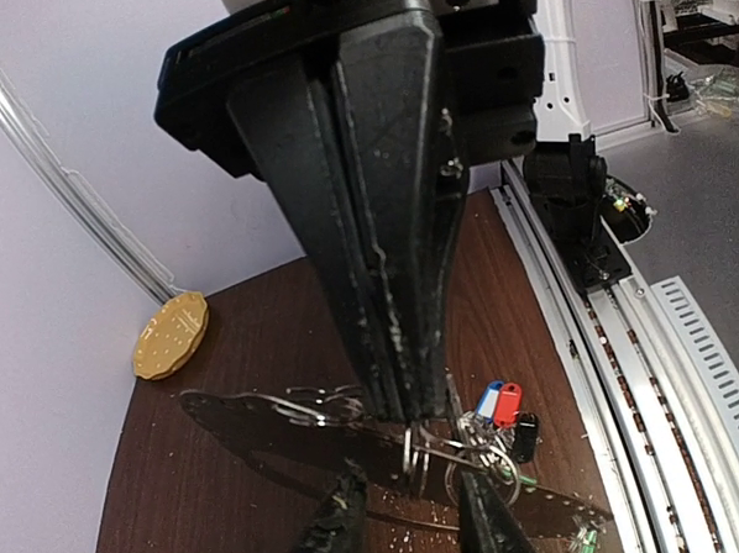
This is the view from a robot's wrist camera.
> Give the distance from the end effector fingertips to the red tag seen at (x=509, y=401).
31.6 centimetres
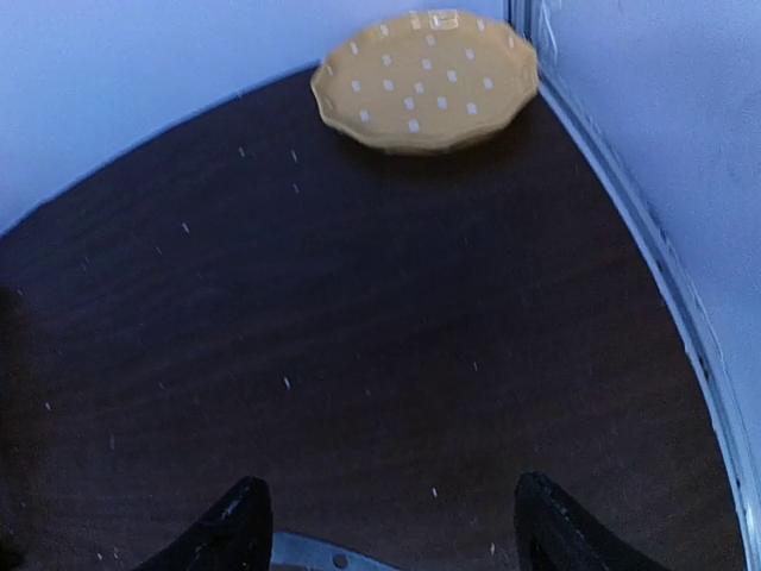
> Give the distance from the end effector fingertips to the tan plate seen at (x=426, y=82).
32.6 centimetres
